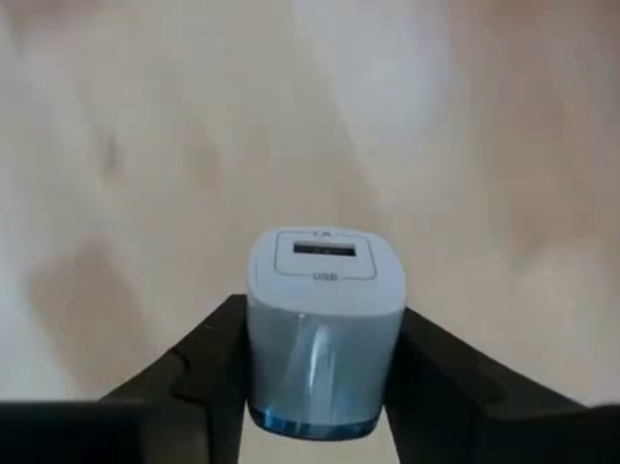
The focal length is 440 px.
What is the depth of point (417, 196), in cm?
15.3
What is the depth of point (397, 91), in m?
0.148
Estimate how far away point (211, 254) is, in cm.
16.0
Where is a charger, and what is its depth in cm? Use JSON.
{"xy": [325, 326], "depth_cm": 7.5}
